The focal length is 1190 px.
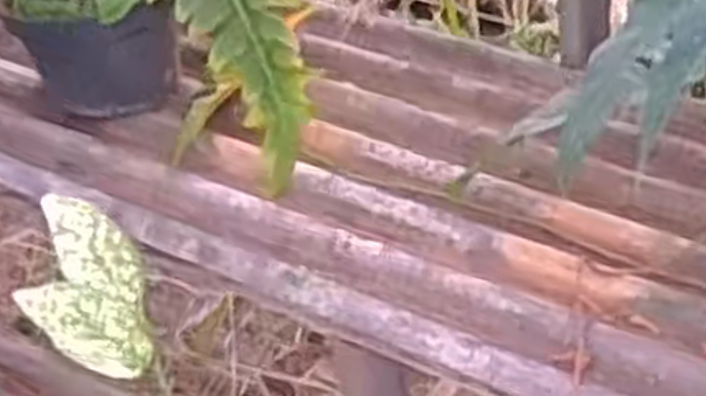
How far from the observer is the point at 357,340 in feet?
3.947

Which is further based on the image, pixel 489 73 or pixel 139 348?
pixel 489 73

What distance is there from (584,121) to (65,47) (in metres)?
0.885

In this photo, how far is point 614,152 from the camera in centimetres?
139.4

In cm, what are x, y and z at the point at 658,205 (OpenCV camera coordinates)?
(33.2, 0.8, 127.2)

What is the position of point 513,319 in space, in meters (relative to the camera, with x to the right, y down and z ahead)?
(0.158, 0.119, 1.156)

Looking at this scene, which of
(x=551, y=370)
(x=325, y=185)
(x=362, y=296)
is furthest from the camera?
(x=325, y=185)

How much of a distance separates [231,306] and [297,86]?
88.7 cm

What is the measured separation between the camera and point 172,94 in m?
1.529

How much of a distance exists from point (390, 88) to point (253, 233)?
294mm

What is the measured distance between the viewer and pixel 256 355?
2.140m

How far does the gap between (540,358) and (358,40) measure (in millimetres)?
588

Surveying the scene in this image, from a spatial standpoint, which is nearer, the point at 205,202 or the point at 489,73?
the point at 205,202

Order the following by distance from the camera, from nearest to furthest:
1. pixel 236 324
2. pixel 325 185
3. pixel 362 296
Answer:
1. pixel 362 296
2. pixel 325 185
3. pixel 236 324

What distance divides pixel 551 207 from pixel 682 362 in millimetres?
256

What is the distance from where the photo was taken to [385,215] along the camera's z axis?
131.8cm

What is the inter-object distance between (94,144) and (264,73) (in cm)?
28.9

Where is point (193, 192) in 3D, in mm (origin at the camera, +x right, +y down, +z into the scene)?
(-182, -6, 1388)

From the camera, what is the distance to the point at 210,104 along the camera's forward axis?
4.844 ft

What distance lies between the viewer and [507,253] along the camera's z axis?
124.7 cm

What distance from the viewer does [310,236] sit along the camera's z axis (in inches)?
51.33

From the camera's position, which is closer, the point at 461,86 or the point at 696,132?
the point at 696,132

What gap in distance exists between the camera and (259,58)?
51.27 inches
